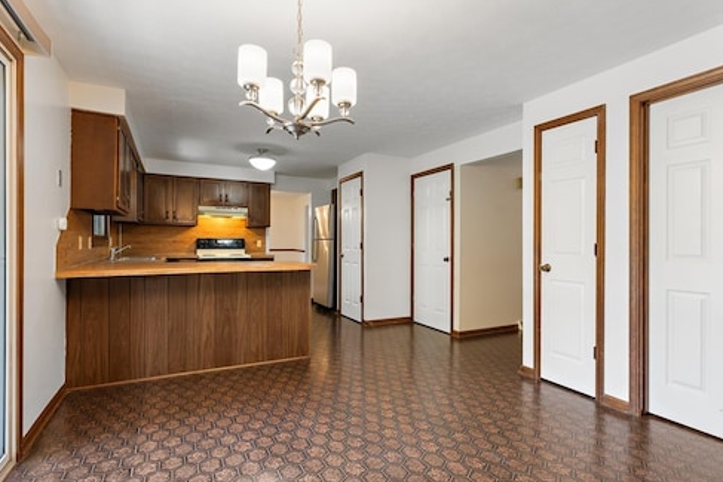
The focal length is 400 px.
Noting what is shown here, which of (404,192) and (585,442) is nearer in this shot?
(585,442)

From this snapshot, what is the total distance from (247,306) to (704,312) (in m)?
3.33

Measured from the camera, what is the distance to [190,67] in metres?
2.73

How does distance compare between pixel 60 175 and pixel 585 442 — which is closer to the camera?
pixel 585 442

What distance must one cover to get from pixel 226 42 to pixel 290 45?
0.38 meters

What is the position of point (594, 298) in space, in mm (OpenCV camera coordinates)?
(1679, 416, 2809)

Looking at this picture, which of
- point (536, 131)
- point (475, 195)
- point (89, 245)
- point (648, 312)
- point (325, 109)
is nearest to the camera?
point (325, 109)

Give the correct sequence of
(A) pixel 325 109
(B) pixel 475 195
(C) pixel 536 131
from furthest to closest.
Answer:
1. (B) pixel 475 195
2. (C) pixel 536 131
3. (A) pixel 325 109

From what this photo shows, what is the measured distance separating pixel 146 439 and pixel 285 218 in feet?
23.1

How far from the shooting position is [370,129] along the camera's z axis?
4186 millimetres

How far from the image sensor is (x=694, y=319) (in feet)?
7.62

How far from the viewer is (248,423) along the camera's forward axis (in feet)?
7.99

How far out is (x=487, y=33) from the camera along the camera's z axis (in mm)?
2251

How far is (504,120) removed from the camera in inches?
152

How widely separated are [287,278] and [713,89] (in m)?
3.37

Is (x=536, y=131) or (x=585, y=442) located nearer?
(x=585, y=442)

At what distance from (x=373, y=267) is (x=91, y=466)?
148 inches

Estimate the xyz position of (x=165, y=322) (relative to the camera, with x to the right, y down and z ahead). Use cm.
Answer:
(-161, 67, 331)

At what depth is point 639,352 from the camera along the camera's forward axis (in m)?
2.53

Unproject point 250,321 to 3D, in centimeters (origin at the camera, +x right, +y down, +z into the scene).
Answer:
(-101, 73, 362)

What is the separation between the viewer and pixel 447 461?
6.51ft

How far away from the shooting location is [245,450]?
83.2 inches

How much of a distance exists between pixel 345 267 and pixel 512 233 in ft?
7.96
